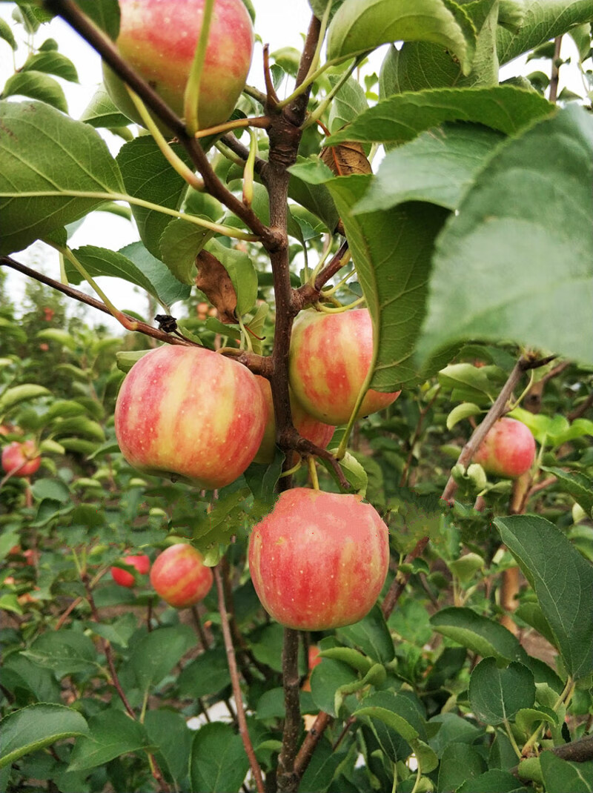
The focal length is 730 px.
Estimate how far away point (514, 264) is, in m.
0.20
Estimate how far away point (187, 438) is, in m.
0.36
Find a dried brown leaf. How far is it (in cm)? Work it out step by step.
Pixel: (216, 286)
Edges: (201, 250), (234, 324)
Apparent size = √((234 − 201)² + (324 − 250)²) = 81 px
Actual size ≈ 4.5 cm
Distance = focal length × actual size ÷ apparent size = 730 × 4.5 ÷ 81 = 40.6 cm
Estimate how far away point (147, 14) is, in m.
0.30
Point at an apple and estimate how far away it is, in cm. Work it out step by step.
Pixel: (190, 416)
Edges: (118, 394), (262, 435)
Apparent size = √((262 − 118)² + (435 − 394)²) = 150 px
Actual size ≈ 7.5 cm
Distance = focal length × actual size ÷ apparent size = 730 × 7.5 ÷ 150 = 36.5 cm
